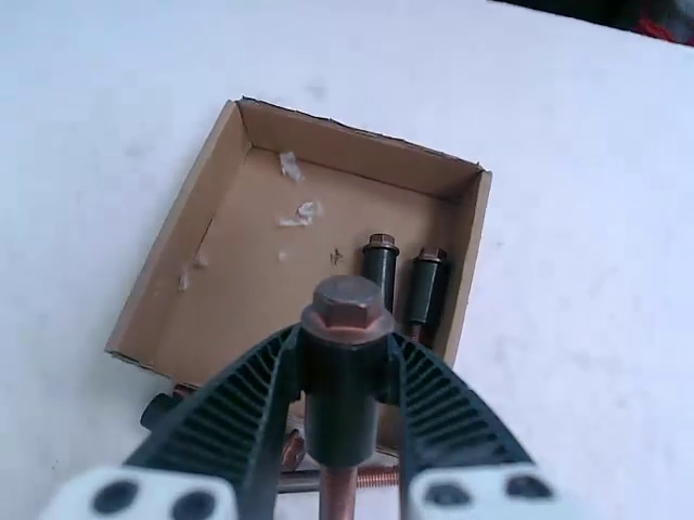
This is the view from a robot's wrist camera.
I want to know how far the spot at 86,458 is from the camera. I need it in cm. Approx. 25.6 centimetres.
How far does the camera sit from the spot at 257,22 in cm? Approx. 38.5 centimetres.
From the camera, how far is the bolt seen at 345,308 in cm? Approx. 11.6 centimetres.
